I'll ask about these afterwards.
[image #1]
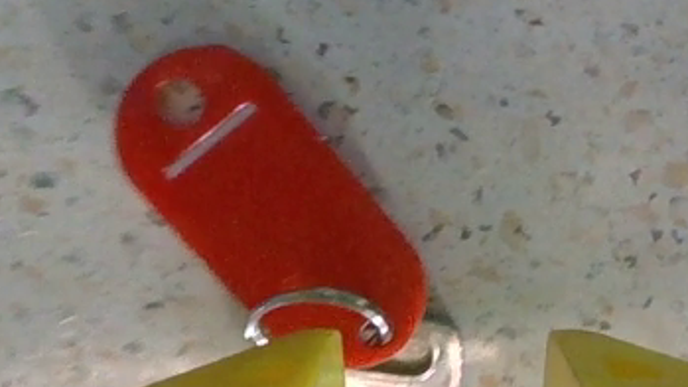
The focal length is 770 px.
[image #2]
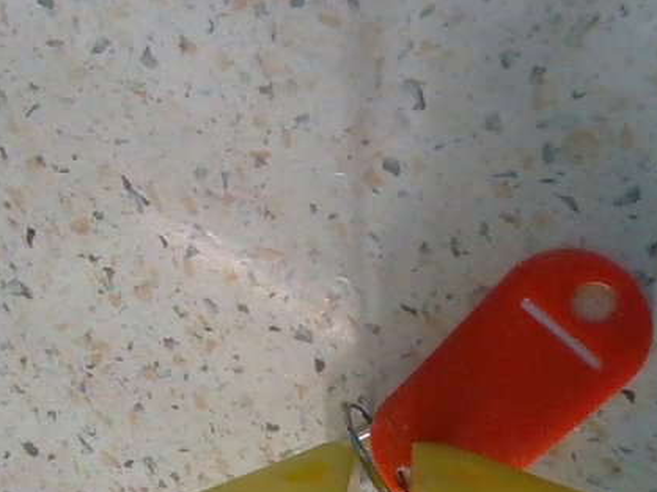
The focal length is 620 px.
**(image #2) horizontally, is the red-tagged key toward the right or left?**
Right

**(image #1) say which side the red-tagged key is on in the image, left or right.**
Left

